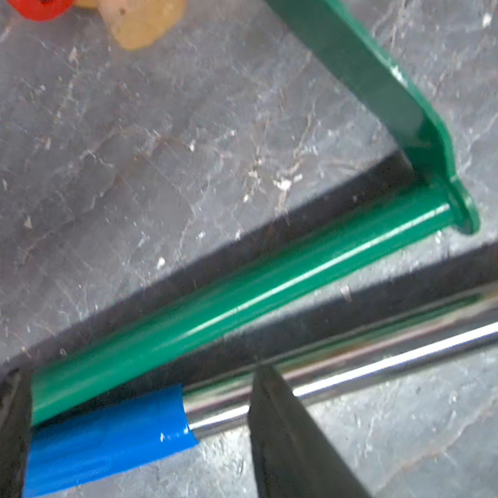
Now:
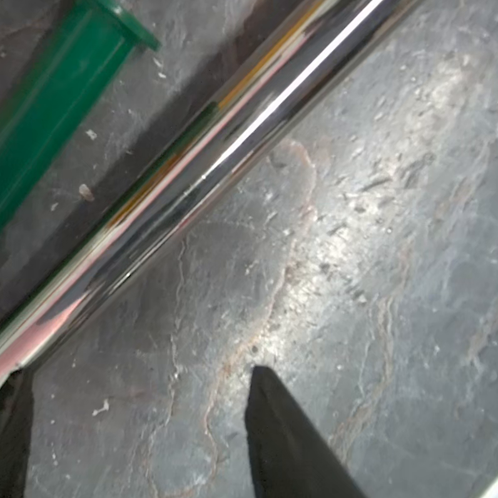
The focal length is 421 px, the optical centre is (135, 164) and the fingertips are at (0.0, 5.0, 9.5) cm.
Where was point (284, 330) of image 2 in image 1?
[462, 454]
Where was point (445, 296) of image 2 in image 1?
out of view
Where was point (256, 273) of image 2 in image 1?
[456, 406]
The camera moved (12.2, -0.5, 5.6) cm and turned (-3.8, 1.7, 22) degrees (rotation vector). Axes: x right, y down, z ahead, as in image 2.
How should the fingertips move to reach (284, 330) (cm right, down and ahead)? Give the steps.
Same point in image 1: (462, 454)
Lens distortion: small
Without the rotation = (462, 454) rotated by (3.8, -1.7, -22) degrees = (507, 278)
Shift in x = 507 − 284 = 223 px
Pixels from centre = 507 − 135 = 372 px
Depth = (focal length × move right − pixels from centre × move ahead) ÷ shift = (421 × 12.2 − 372 × 5.6) ÷ 223 = (5136.2 − 2083.2) ÷ 223 = 3053 ÷ 223 = 13.7 cm
Right of the camera ≈ 4.8 cm
Down from the camera ≈ 5.1 cm
From the fingertips = (right, down, depth) − fingertips = (4.8, 5.1, 13.7) − (0.0, 5.0, 9.5) = (4.8, 0.1, 4.2) cm
Would closing now pinch that exact spot? no
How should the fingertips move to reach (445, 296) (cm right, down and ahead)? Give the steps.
Same point in image 1: out of view, so can't triangulate
Estimated depth ≈ 13.2 cm
Right of the camera ≈ 9.7 cm
Down from the camera ≈ 3.9 cm
From the fingertips = (right, down, depth) − fingertips = (9.7, 3.9, 13.2) − (0.0, 5.0, 9.5) = (9.7, -1.1, 3.7) cm
Would closing now pinch that exact spot? no
